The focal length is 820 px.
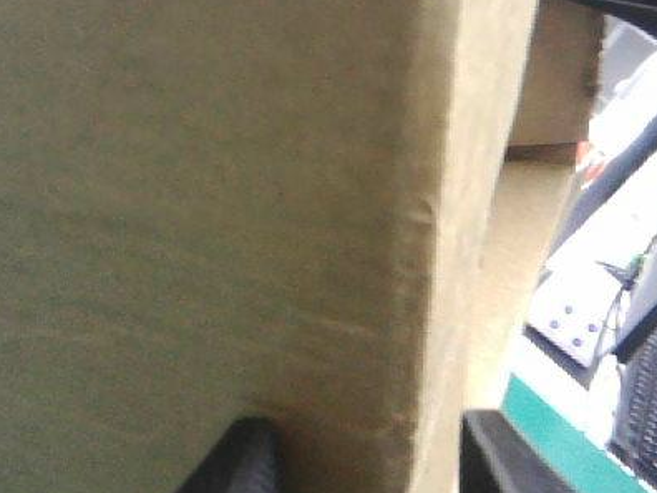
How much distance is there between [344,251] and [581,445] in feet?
2.643

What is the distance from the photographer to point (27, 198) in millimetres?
109

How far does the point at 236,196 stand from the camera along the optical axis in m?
0.097

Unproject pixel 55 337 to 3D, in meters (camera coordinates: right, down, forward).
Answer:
(-0.041, 0.014, 0.125)

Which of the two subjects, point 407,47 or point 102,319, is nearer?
point 407,47

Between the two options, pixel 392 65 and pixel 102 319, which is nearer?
pixel 392 65

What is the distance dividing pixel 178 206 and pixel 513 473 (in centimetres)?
5.1

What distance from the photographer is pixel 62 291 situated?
11.8 centimetres

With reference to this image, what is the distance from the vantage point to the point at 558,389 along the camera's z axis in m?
0.997

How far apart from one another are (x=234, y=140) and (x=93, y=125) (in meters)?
0.018

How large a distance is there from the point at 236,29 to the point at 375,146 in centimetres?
1.9

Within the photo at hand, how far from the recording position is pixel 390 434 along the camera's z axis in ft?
0.365

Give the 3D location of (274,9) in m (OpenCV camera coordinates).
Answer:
(-0.005, -0.024, 0.083)

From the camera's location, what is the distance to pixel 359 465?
0.116 metres

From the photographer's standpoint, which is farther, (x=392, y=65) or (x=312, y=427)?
(x=312, y=427)

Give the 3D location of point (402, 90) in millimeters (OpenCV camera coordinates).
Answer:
(7, -16, 83)

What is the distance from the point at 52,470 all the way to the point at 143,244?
62 mm

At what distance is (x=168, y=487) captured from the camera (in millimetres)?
137

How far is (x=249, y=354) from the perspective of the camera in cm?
11.1

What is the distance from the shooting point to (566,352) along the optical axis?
1.068 metres
